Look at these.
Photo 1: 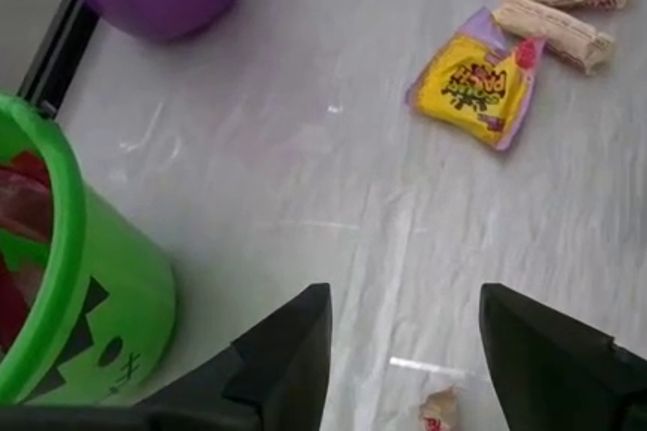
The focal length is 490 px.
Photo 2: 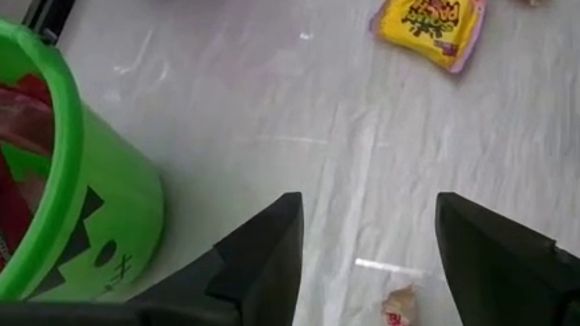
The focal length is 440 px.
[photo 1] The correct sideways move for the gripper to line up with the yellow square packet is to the right.
